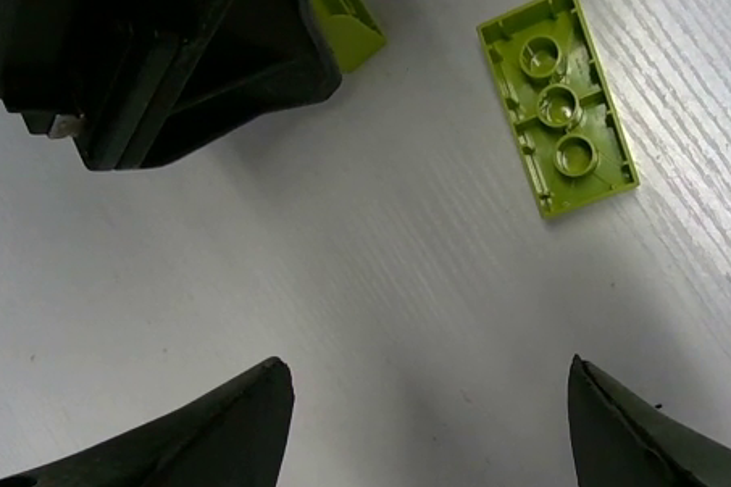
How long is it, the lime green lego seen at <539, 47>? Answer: Around 6 cm.
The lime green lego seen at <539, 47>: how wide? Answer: Around 3 cm.
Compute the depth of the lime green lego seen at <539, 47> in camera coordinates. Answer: Around 20 cm.
